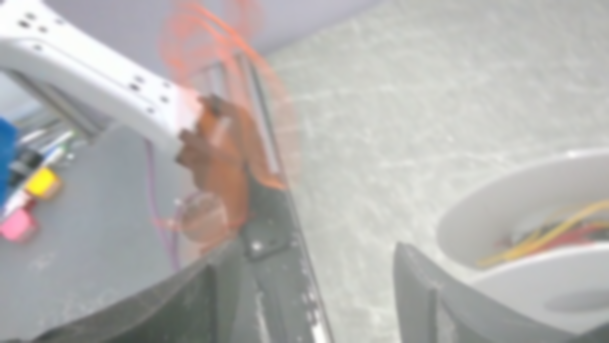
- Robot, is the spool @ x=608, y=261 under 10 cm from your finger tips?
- no
